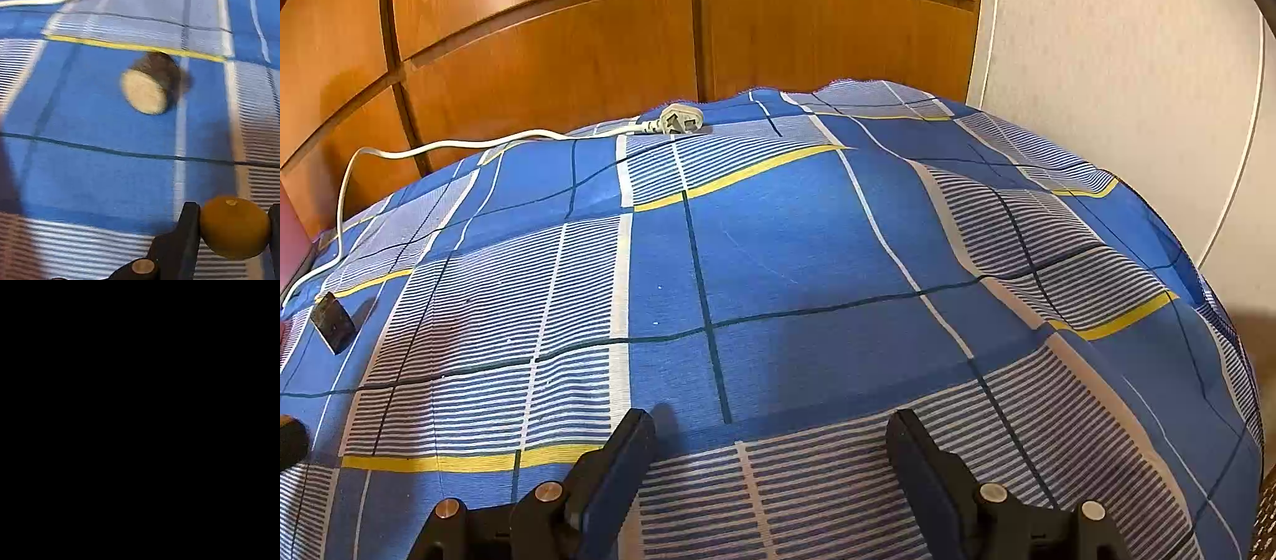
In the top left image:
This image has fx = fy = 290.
Seen from the camera, the blue checked cloth at (121, 169) lies at a depth of 17.4 cm.
Seen from the camera, of the spot at pixel (216, 172) and the small yellow-orange fruit at (233, 227) the further one is the spot at pixel (216, 172).
Looking through the camera, the spot at pixel (161, 159) is about 17.9 cm away.
